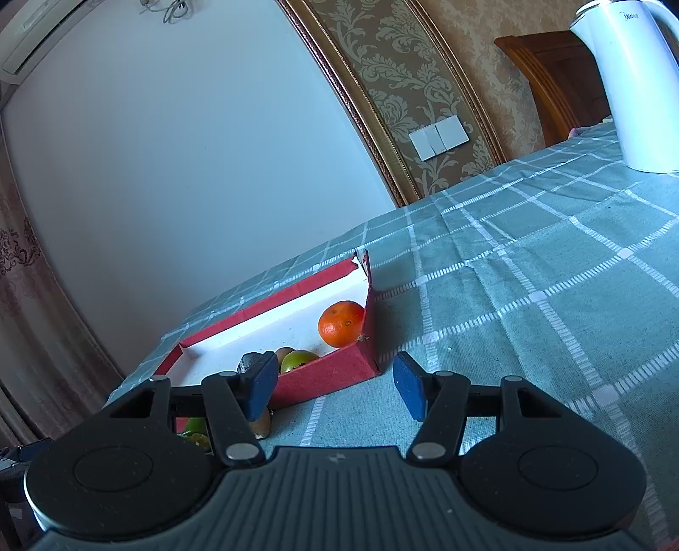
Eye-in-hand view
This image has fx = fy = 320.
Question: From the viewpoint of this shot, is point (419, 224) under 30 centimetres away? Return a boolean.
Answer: false

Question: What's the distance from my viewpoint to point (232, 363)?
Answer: roughly 36.3 centimetres

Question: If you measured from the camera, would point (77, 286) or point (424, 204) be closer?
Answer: point (424, 204)

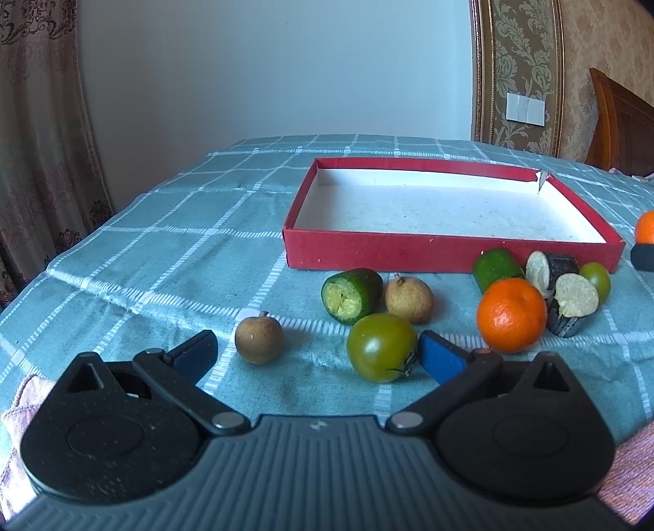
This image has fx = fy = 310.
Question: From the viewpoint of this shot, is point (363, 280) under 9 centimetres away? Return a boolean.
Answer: false

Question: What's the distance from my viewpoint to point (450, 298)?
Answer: roughly 19.0 centimetres

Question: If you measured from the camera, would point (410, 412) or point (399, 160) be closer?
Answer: point (410, 412)

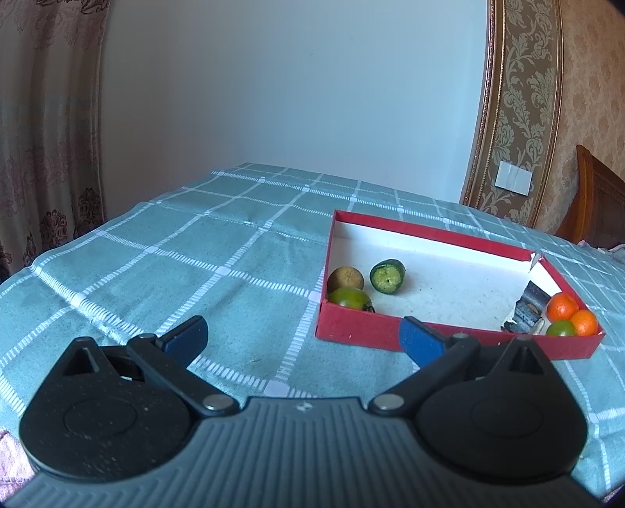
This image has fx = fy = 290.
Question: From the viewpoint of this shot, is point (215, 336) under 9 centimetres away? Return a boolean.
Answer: false

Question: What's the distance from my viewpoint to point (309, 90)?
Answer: roughly 75.7 centimetres

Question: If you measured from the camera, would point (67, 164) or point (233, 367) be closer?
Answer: point (233, 367)

